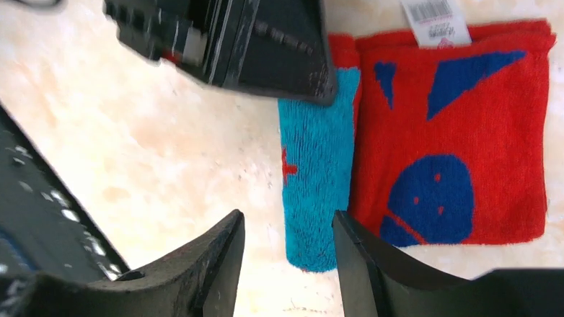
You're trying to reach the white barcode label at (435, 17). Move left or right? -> Right
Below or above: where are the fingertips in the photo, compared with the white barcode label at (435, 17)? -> Below
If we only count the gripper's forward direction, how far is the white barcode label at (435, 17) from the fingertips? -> Roughly 114 mm
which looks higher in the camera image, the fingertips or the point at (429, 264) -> The fingertips
